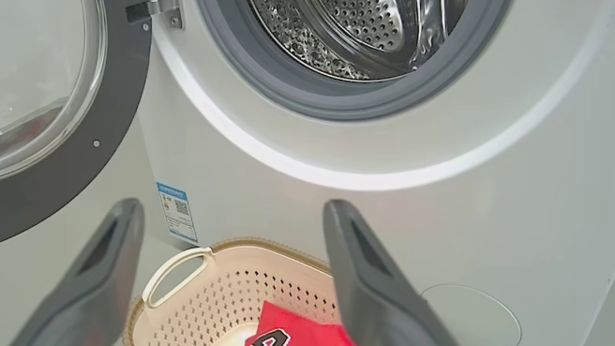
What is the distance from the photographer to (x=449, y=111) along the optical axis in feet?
1.498

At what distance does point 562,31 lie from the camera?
391 millimetres

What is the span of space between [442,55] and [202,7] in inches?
10.30

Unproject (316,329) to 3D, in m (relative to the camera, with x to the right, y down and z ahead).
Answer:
(0.009, 0.171, 0.506)

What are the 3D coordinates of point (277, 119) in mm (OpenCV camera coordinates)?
(-37, -63, 545)

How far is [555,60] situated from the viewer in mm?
402

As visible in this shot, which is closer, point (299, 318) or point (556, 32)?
point (556, 32)

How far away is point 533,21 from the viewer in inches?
15.57

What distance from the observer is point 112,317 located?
78 mm

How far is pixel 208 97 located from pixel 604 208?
0.414m

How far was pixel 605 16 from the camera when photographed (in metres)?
0.367

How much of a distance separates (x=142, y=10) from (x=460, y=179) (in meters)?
0.379

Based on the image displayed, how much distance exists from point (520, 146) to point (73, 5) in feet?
1.356

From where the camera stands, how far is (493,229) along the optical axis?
0.475 m

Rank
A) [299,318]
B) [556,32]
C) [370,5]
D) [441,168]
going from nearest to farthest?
1. [556,32]
2. [441,168]
3. [299,318]
4. [370,5]

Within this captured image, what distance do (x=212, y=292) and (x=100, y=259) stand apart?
0.512 m

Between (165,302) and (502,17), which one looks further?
(165,302)

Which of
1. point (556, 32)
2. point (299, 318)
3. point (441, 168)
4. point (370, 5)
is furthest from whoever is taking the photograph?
point (370, 5)

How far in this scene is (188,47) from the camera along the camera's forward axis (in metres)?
0.550

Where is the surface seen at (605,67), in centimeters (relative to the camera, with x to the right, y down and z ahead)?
(20.8, -7.4, 37.4)

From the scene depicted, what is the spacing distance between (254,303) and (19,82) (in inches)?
15.30

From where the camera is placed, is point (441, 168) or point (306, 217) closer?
point (441, 168)

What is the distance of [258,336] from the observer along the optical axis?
0.503 meters
